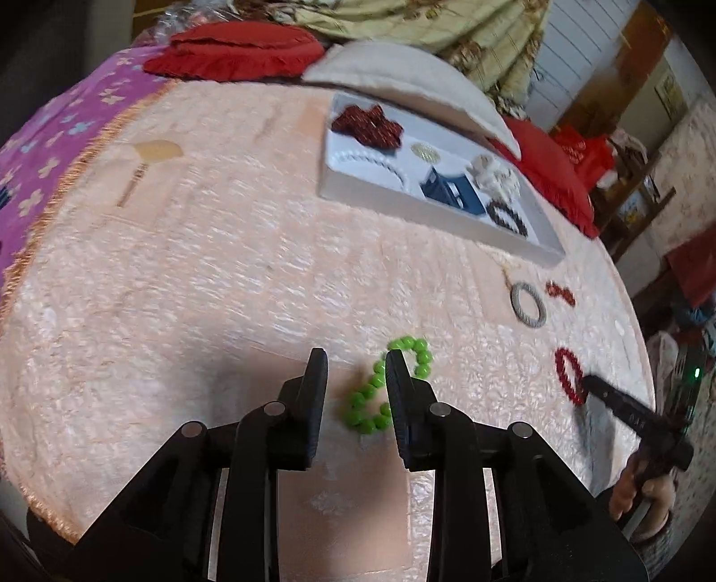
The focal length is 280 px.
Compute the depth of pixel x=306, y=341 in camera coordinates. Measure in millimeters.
about 162 mm
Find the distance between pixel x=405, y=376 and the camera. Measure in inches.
about 3.9 in
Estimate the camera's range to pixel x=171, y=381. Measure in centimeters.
about 12.2 cm
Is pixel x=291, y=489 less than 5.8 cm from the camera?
no
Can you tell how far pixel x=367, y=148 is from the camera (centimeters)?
about 29.6 cm
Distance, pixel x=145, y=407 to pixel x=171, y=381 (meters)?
about 0.023 m
